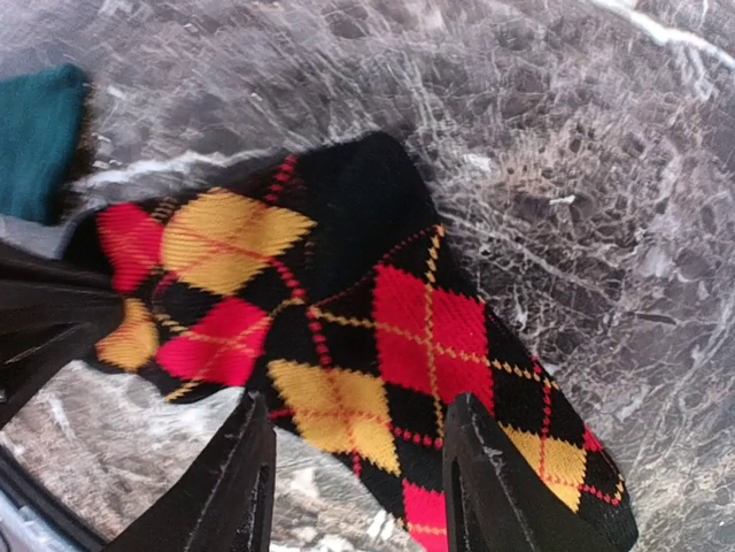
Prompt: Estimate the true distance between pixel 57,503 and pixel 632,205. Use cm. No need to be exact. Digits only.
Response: 36

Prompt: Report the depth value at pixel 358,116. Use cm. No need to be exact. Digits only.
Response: 12

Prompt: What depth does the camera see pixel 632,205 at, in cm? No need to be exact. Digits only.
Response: 10

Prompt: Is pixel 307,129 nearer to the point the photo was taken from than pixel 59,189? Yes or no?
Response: yes

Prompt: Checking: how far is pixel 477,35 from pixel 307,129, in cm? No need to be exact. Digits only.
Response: 7

